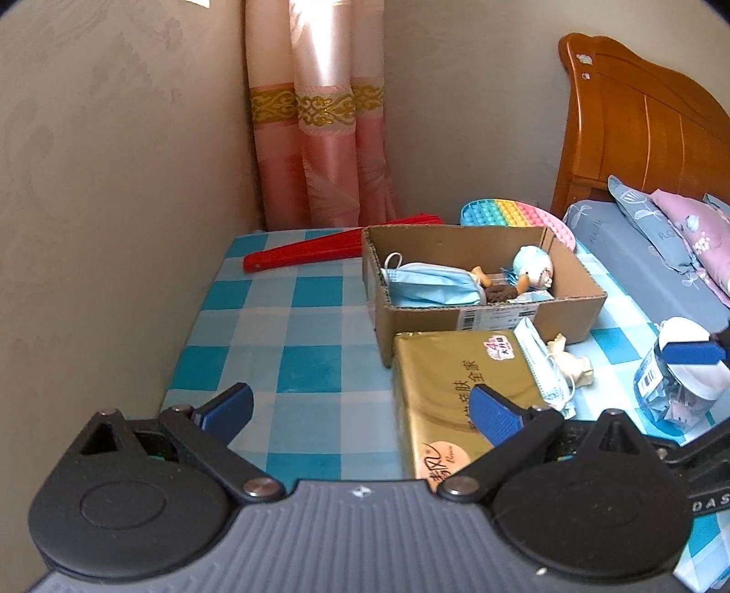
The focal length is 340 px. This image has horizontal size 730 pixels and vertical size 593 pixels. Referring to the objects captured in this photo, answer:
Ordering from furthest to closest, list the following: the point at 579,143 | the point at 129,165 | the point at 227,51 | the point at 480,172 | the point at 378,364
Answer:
the point at 480,172 → the point at 579,143 → the point at 227,51 → the point at 378,364 → the point at 129,165

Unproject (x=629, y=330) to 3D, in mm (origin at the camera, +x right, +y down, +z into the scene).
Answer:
(319, 31, 311)

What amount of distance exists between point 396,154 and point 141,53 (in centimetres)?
94.8

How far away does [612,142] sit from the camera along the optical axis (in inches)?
31.58

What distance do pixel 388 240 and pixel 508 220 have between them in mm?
259

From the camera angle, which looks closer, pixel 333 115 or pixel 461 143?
pixel 333 115

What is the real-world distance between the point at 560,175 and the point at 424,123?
19.67 inches

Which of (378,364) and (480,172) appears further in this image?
(480,172)

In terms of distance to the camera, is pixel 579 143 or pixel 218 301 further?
pixel 579 143

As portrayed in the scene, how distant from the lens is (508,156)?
1.034 metres

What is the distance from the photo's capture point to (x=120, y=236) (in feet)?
0.679

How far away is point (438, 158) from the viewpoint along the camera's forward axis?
1.049m

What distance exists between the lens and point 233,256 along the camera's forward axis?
1.438ft

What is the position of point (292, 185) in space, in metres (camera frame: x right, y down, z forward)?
(-0.122, -0.211, 0.571)

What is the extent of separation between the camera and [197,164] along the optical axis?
33.7 cm

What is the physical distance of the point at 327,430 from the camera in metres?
0.242

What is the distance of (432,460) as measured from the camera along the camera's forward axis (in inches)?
6.39

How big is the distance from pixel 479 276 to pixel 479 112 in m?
0.870

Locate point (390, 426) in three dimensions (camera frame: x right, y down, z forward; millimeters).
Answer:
(22, 91, 245)

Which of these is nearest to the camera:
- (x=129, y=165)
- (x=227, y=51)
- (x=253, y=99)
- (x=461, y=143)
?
(x=129, y=165)

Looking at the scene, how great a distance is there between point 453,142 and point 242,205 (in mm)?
800

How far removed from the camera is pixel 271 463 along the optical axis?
22.0 centimetres

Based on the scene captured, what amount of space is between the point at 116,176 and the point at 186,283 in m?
0.152
